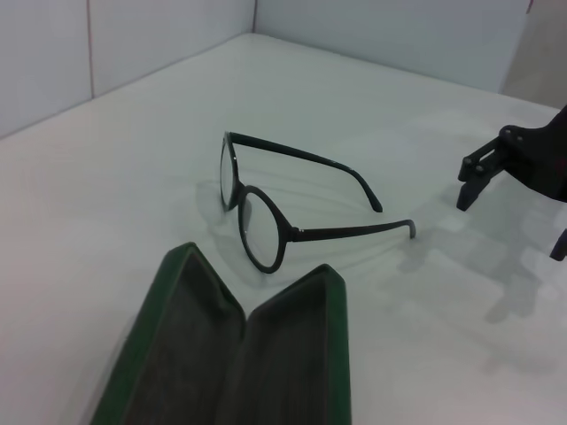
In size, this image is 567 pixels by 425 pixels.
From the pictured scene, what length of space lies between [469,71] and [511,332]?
527mm

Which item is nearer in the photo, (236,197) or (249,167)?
(236,197)

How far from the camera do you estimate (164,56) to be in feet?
2.176

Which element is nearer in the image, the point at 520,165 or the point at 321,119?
the point at 520,165

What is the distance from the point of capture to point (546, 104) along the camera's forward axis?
1.848 metres

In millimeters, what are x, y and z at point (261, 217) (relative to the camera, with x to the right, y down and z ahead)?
(-13, 2, 431)

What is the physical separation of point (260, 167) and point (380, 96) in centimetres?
28.1

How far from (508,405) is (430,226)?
17.9 centimetres

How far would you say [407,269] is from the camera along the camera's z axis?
40.0 centimetres

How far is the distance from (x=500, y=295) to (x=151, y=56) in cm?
46.4

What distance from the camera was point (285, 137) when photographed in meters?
0.563

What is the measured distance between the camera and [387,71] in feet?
2.632

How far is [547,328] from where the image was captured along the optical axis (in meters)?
0.365

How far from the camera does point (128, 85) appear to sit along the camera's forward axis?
0.611 meters

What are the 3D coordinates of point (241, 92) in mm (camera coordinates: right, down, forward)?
(-44, -148, 651)

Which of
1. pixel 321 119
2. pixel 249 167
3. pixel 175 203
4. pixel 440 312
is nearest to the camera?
pixel 440 312

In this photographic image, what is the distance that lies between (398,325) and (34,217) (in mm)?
264

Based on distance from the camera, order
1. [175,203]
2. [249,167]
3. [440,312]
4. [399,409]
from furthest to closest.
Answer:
1. [249,167]
2. [175,203]
3. [440,312]
4. [399,409]

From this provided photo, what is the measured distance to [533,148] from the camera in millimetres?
379

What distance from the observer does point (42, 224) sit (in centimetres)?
38.5

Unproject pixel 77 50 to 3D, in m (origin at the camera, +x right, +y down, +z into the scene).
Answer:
(-0.191, -0.158, 0.519)

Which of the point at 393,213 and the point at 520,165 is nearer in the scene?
the point at 520,165

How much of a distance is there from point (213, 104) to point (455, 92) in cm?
36.1
